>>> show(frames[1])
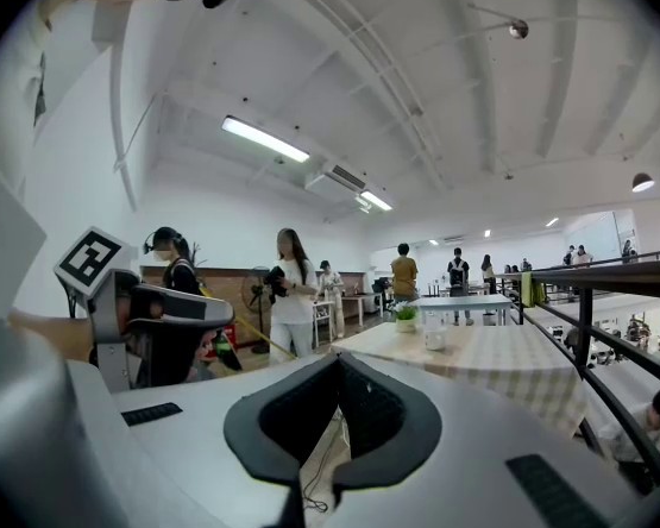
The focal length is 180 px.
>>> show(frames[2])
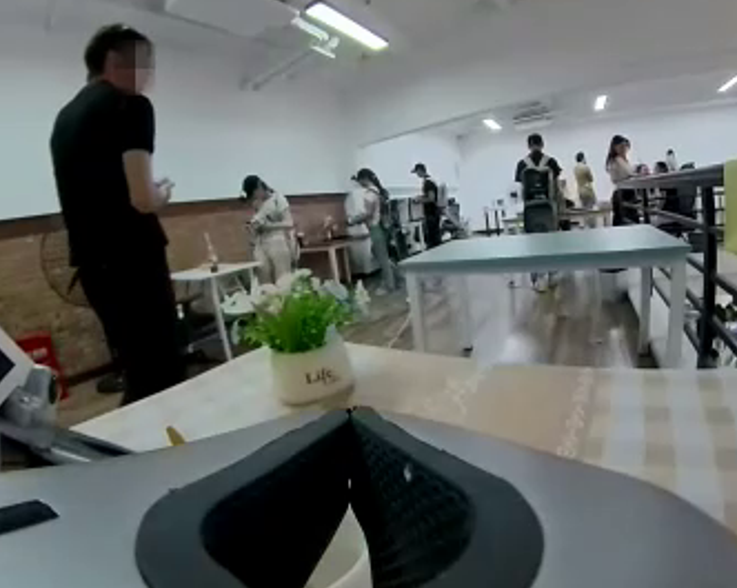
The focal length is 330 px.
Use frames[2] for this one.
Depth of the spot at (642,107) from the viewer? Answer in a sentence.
The picture puts the spot at (642,107) at a depth of 316 centimeters.
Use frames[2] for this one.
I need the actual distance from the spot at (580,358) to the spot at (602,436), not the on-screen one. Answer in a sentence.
The vector from the spot at (580,358) to the spot at (602,436) has a length of 148 centimeters.
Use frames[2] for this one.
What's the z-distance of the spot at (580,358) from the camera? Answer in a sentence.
The range from the camera to the spot at (580,358) is 150 centimeters.
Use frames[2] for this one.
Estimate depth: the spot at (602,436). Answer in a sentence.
The estimated depth of the spot at (602,436) from the camera is 27 centimeters.
